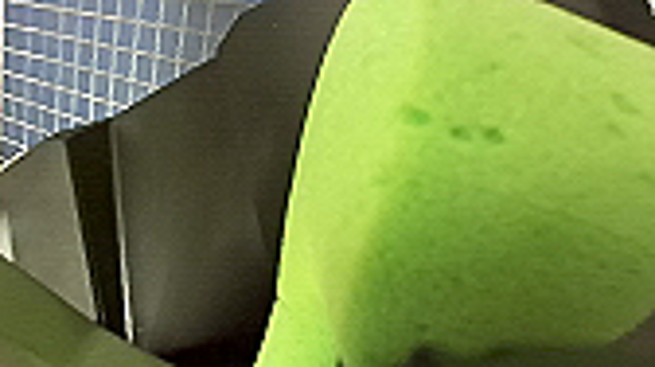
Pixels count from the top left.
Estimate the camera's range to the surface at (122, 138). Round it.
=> 14 in
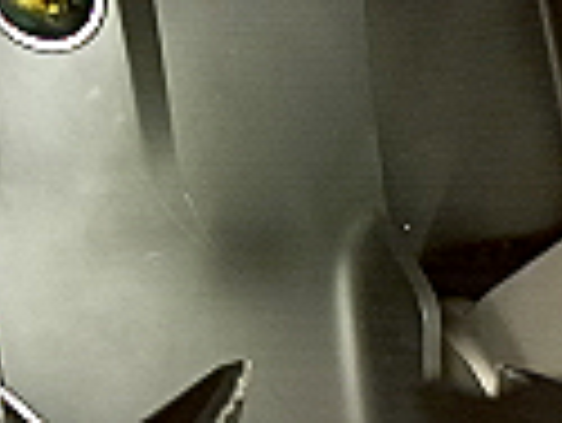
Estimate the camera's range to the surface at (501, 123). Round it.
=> 12 in
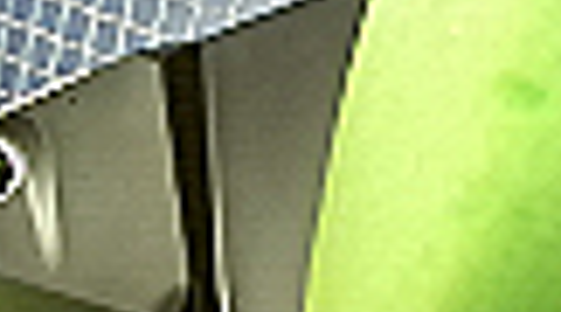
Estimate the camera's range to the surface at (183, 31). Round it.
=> 32 in
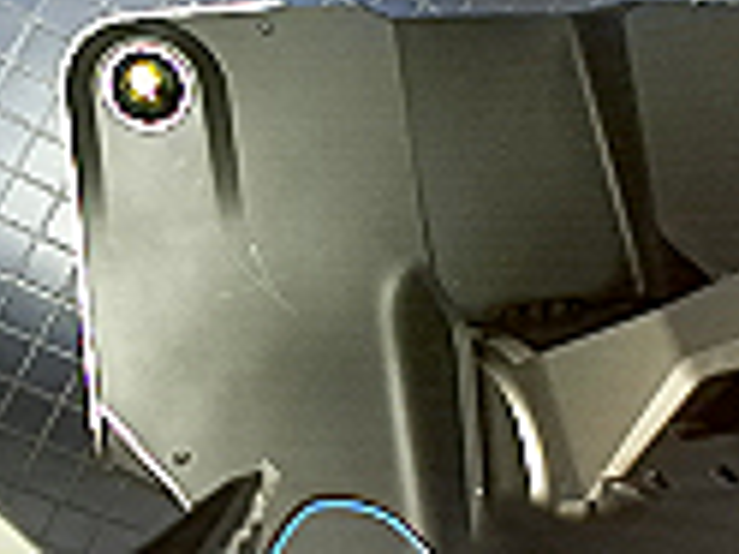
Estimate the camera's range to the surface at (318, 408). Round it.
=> 14 in
